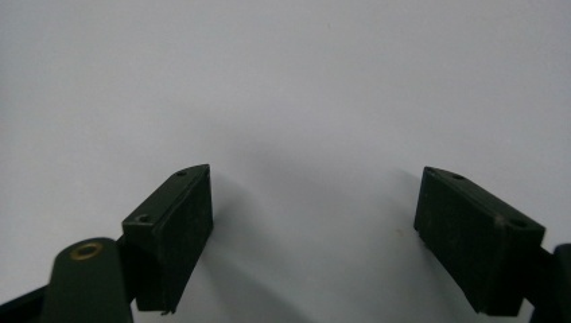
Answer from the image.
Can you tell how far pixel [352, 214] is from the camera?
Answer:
0.105 m or so.
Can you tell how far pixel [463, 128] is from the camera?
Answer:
0.124 m or so.
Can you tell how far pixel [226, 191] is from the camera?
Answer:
0.109 m or so.
